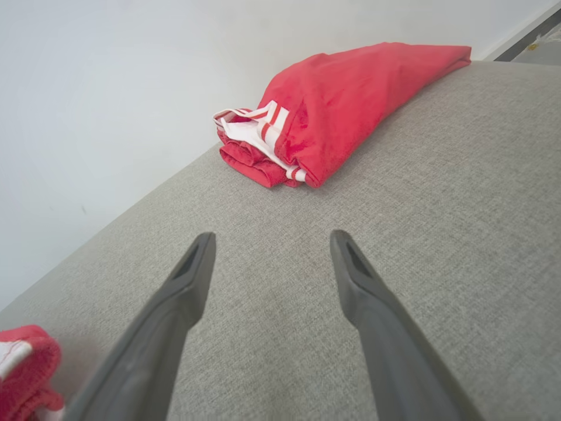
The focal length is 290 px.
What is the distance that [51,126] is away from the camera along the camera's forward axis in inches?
18.60

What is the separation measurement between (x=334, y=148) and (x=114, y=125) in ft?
1.505

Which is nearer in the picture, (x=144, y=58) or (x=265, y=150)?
(x=265, y=150)

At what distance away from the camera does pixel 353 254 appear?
0.097 m

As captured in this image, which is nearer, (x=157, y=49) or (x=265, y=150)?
(x=265, y=150)

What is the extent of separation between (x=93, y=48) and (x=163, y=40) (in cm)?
10.7

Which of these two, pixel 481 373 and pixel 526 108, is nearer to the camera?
pixel 481 373

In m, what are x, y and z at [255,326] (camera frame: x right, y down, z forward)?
(-0.013, 0.061, 0.146)

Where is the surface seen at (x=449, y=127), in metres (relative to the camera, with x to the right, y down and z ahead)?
(0.120, -0.059, 0.205)

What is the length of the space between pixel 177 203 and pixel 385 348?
0.263m

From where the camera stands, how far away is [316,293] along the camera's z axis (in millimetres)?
146

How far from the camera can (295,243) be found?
0.583 ft

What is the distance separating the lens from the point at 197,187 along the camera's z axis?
29.8 cm

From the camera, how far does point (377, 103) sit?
220mm

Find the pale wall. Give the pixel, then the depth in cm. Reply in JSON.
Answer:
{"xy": [55, 88], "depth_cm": 45.7}

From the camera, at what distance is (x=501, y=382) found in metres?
0.092

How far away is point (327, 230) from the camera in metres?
0.175

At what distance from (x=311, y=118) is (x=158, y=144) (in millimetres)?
415
